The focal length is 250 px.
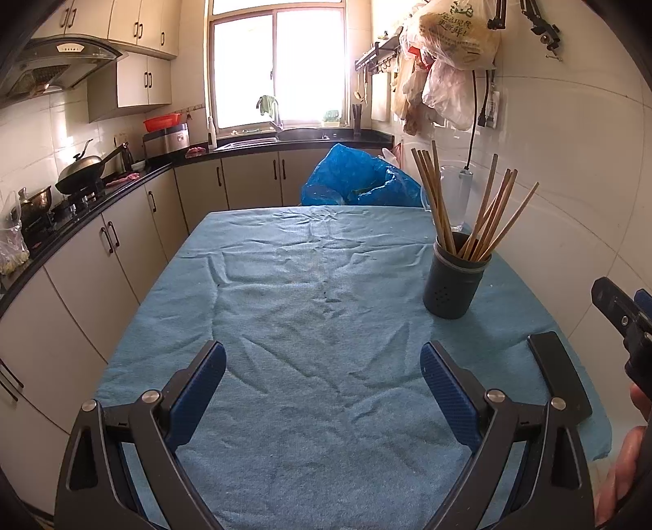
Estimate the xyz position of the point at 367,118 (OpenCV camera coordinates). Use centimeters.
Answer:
(34.2, -120.8, 166.6)

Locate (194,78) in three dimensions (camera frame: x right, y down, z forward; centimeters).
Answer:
(-106.0, -158.8, 137.2)

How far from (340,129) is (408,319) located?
6.154 feet

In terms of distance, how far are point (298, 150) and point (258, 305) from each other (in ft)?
4.27

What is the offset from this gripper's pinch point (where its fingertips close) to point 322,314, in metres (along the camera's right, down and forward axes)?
(-0.002, 0.021, 0.202)

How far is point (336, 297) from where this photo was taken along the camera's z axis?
360mm

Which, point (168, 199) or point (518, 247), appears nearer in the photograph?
point (518, 247)

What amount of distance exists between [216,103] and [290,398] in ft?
7.48

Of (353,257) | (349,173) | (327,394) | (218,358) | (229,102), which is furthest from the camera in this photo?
(229,102)

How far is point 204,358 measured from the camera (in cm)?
9.3

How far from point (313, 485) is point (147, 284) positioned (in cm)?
135.6

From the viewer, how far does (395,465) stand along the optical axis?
0.555 ft

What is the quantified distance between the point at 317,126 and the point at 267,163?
74.2 centimetres

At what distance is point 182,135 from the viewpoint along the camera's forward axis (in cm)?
127.2

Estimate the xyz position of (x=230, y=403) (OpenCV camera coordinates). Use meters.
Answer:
(-0.097, 0.135, 0.221)

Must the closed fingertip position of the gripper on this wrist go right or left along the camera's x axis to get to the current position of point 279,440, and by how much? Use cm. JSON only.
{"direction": "left", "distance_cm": 4.1}

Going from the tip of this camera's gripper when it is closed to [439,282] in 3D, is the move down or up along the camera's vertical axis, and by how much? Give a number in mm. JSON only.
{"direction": "up", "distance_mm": 23}

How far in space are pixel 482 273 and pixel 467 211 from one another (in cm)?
57.7

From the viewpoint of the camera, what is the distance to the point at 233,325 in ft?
1.02

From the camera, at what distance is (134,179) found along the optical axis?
99.1 cm

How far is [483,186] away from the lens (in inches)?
24.70

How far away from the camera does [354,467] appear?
0.17m

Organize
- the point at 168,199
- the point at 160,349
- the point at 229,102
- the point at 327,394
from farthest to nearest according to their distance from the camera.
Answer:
the point at 229,102 → the point at 168,199 → the point at 160,349 → the point at 327,394

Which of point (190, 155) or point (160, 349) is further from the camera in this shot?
point (190, 155)

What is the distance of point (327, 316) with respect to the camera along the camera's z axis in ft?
1.09

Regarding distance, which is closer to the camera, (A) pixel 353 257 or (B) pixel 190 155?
(A) pixel 353 257

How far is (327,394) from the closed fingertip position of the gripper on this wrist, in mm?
140
